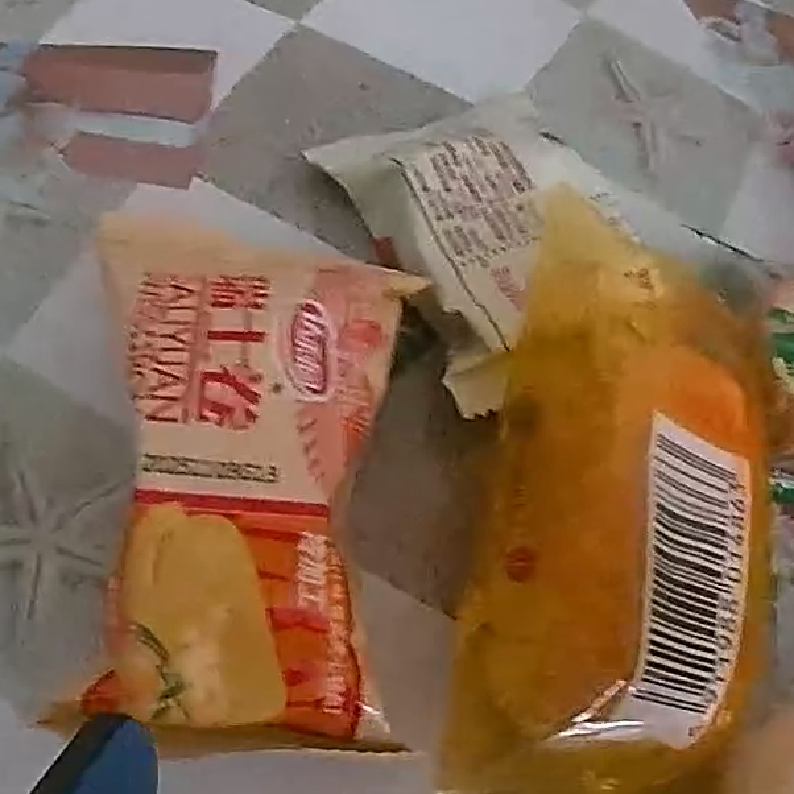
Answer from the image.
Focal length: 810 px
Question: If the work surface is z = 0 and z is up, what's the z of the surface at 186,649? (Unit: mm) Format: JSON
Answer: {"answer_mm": 32}

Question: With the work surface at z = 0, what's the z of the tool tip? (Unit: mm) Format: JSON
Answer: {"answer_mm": 18}

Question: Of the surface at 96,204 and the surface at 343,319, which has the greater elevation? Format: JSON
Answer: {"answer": "surface at 343,319"}

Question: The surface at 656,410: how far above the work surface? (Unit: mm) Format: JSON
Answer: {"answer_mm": 47}

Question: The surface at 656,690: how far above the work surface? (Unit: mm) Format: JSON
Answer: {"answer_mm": 44}

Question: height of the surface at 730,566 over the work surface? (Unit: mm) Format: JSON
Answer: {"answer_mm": 42}

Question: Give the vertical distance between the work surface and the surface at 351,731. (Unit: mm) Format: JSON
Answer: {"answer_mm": 22}

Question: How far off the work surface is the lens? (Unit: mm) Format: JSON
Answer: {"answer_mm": 150}

